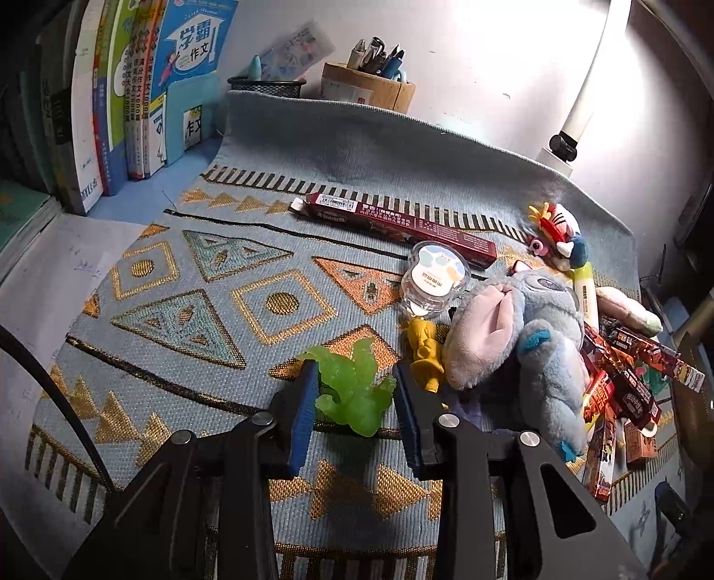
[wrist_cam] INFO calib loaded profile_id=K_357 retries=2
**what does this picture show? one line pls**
A robot gripper over a desk covered with a patterned cloth, with a green rubbery object between its jaws and toys and snack packs off to the right.

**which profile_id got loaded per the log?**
K_357

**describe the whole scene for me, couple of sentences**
A two-jawed gripper is at a green, star-like rubbery object on a grey-blue cloth with gold, teal and orange geometric patterns. To the right are a grey plush toy with pink ears, a small yellow figure, a round clear container and a pile of wrapped snacks. Books stand at the back left, and a box of pens sits near the wall.

**camera to the point at <195, 441> distance pls
[inches] Answer in a sentence.**
The depth is 2.5 inches.

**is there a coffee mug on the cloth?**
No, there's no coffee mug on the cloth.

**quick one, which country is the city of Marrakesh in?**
Marrakesh is in Morocco.

**How far from the camera would you say the point at <496, 188> is? [inches] Answer in a sentence.**
It's about 9.5 inches away.

